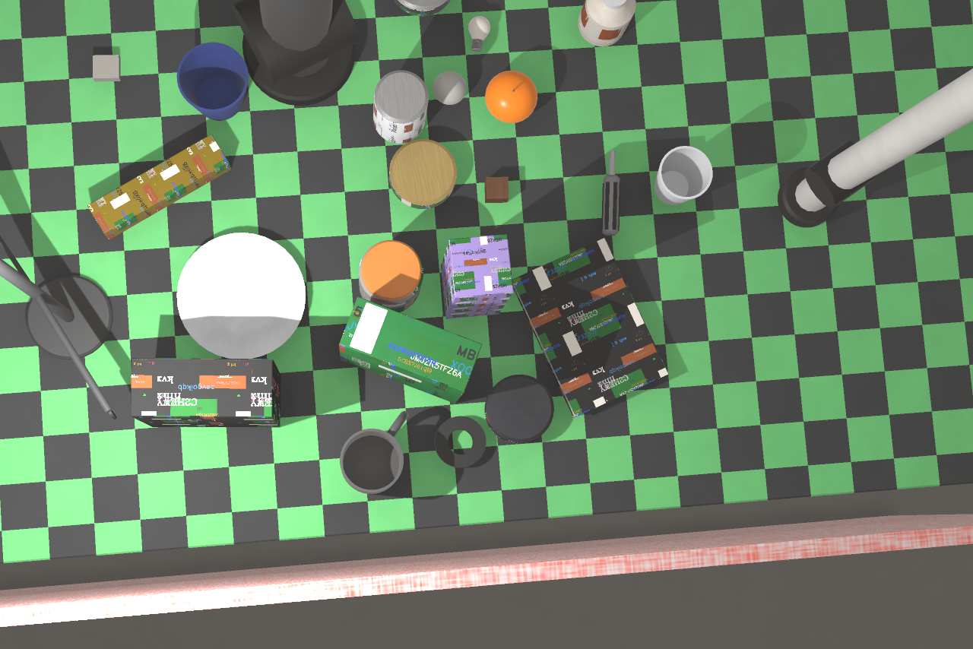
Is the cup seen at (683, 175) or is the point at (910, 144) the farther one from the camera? cup seen at (683, 175)
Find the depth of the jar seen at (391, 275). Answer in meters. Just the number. 2.09
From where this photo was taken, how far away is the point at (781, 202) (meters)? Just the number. 2.25
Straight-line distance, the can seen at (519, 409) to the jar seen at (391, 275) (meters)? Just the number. 0.24
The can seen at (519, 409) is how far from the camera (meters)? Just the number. 2.17
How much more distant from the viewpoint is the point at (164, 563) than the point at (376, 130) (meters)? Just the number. 0.64
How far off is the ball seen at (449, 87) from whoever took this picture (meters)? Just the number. 2.21
